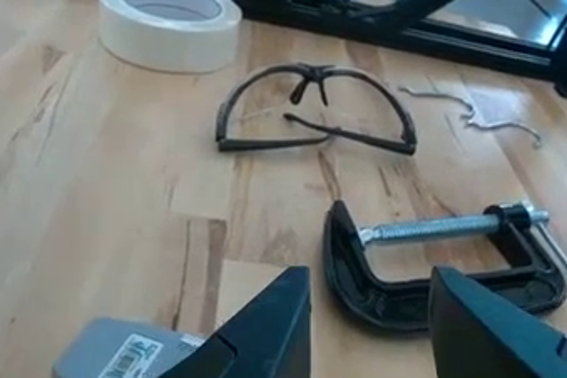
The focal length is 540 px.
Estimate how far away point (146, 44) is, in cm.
41.8
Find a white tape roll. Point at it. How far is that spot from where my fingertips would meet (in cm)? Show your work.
Where the fingertips would meet: pixel (384, 292), depth ≈ 11.0 cm
White tape roll: pixel (186, 27), depth ≈ 42.1 cm
Forward = object depth − fingertip depth = 42.1 − 11.0 = 31.1 cm
Right of the fingertips ≈ -12.5 cm
Down from the fingertips ≈ -15.2 cm
Straight-line distance = √(forward² + right² + down²) = √(31.1² + (-12.5)² + (-15.2)²) = 36.8 cm
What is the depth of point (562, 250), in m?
0.370
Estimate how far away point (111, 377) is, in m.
0.206
